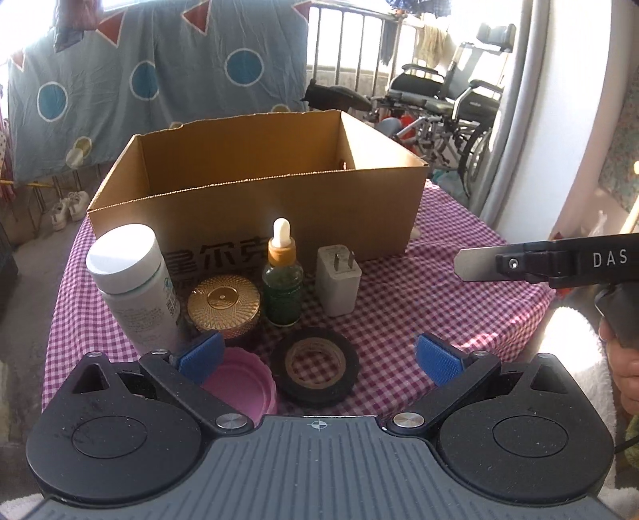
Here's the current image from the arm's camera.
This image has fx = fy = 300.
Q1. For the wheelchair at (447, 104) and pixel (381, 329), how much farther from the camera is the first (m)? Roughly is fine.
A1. 0.85 meters

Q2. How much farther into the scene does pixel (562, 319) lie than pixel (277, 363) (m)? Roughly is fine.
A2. 0.06 meters

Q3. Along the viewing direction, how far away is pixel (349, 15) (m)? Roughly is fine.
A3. 1.25 meters

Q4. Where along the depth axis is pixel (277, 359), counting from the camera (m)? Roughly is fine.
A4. 0.20 meters

